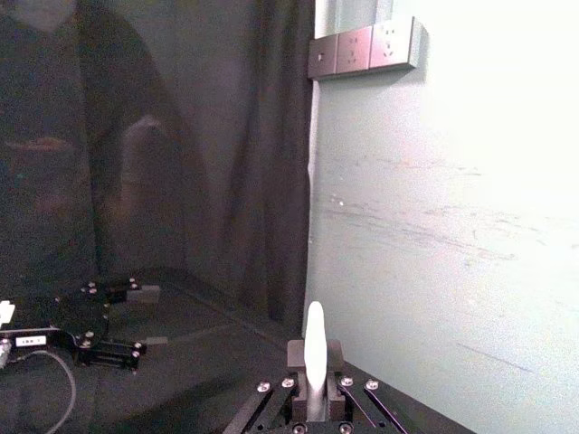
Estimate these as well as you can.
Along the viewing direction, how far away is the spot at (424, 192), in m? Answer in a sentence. The estimated depth of the spot at (424, 192) from the camera is 0.720 m.
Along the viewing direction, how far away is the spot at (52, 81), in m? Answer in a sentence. The estimated depth of the spot at (52, 81) from the camera is 0.668 m.
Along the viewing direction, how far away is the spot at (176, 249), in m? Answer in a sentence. The estimated depth of the spot at (176, 249) from the camera is 0.870 m.
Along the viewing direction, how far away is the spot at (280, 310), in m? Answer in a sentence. The estimated depth of the spot at (280, 310) from the camera is 0.943 m.
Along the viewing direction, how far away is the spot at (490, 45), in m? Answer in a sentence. The estimated depth of the spot at (490, 45) from the camera is 0.617 m.
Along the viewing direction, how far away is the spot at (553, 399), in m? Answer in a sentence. The estimated depth of the spot at (553, 399) from the camera is 0.589 m.
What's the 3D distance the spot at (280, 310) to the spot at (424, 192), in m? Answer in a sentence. The distance separating the spot at (280, 310) and the spot at (424, 192) is roughly 0.477 m.
